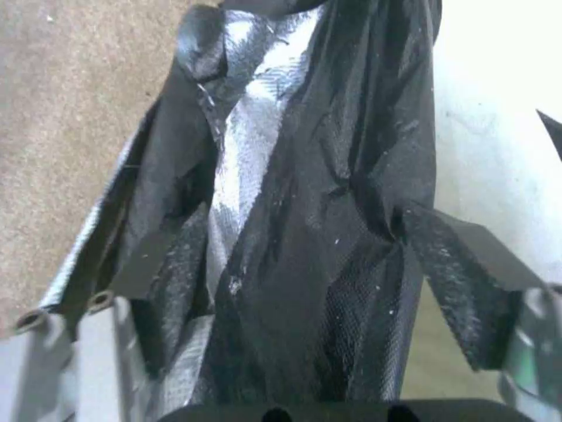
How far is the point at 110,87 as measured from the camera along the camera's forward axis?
0.402 m

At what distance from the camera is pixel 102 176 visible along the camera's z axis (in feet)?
1.257

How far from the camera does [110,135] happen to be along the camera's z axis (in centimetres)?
39.3

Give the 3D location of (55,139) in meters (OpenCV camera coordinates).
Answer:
(-0.304, -0.072, 0.377)

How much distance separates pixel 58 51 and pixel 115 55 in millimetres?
72

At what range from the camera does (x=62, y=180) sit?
0.372 metres

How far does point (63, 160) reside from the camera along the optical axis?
1.233 feet

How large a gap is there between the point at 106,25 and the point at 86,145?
0.141 m

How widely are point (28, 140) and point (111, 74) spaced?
4.86 inches

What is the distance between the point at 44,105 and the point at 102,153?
89 mm

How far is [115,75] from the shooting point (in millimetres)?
405

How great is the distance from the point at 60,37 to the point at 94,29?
0.046 meters

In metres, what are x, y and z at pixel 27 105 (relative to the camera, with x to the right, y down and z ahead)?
(-0.340, -0.106, 0.377)

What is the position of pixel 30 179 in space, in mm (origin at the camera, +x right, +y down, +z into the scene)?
(-327, -31, 366)

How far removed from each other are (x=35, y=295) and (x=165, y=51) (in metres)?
0.302

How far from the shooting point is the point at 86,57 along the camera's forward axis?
1.314 feet

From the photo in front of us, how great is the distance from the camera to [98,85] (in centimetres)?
39.8

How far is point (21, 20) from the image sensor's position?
1.282 ft
